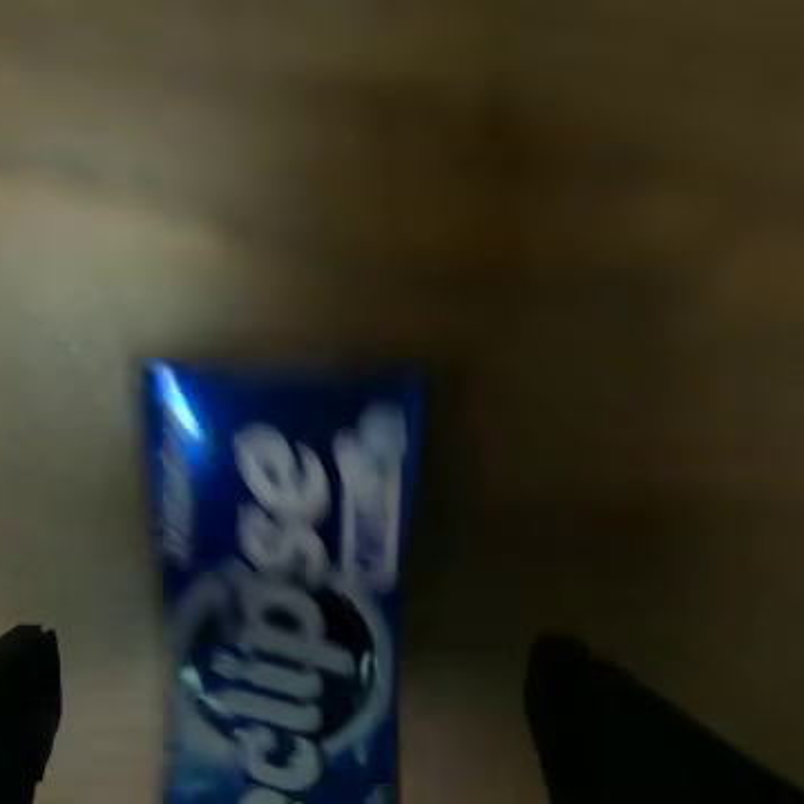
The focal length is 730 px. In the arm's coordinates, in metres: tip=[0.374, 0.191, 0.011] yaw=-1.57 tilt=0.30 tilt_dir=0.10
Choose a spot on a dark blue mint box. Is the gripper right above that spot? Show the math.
Dark blue mint box: at (284, 447)
Going straight down, the gripper lands at: (304, 633)
Error right in the picture ≈ -0.003 m
Error up in the picture ≈ 0.026 m
Picture right, in the arm's axes = (cos(yaw), sin(yaw)) = (cos(-1.57), sin(-1.57)) = (0.001, -1.000)
Picture up, in the arm's axes = (-sin(yaw), cos(yaw)) = (1.000, 0.001)
Move = error right × picture right + error up × picture up = -0.003 × (0.001, -1.000) + 0.026 × (1.000, 0.001) = (0.026, 0.003) m
New position = tip + move = (0.374, 0.191) + (0.026, 0.003) = (0.400, 0.194) m
Distance to move = √(0.026² + 0.003²) = 0.026 m
Lined up (within 0.02 m)? 0.026 ≥ 0.02, so no
